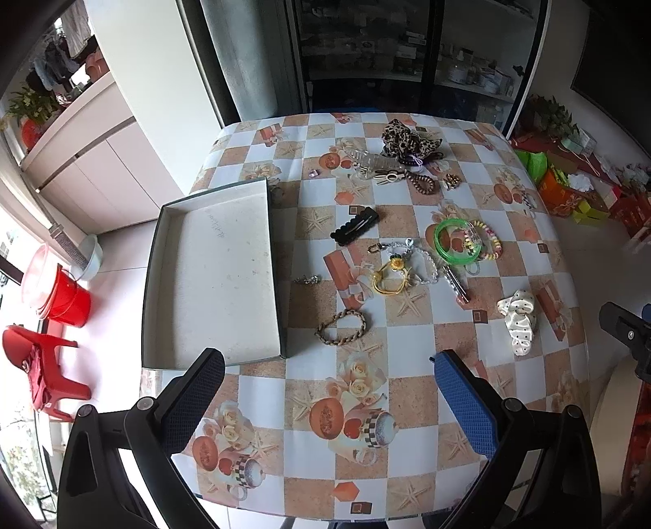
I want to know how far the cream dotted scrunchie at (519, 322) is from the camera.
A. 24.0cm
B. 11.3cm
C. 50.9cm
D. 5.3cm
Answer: A
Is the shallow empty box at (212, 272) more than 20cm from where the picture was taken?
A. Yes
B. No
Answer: A
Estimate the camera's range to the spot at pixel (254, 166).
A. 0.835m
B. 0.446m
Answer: B
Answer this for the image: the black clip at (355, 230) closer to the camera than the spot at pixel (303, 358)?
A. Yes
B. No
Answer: B
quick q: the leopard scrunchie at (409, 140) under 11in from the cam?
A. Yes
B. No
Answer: B
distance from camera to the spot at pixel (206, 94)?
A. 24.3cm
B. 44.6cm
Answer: B
